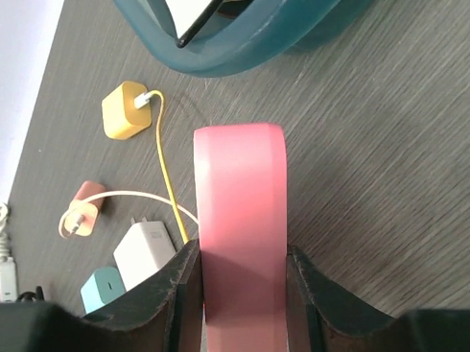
Q: What is the projected distance from the fingertips to the white charger @ (145, 249) along the approach direction?
A: 8.9 cm
Q: What side-to-side motion aligns the claw with the white charger @ (145, 249)?
A: 8.8 cm to the left
